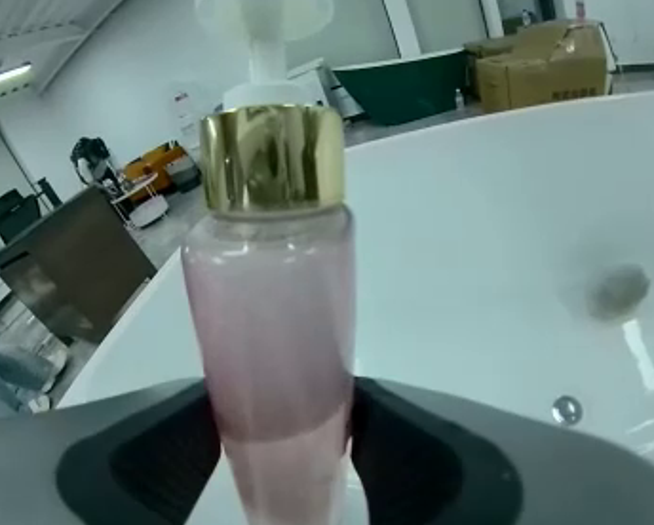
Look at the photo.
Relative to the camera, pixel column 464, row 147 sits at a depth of 0.613m.
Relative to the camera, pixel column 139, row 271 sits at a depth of 1.337m.
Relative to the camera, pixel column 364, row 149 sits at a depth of 0.669m.
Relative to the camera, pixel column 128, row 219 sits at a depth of 2.963m.
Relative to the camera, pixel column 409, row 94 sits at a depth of 2.398m.
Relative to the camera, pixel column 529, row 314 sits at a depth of 0.668m.
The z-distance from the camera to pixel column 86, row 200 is 1.050m.
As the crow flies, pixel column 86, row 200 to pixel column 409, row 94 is 2.661m.
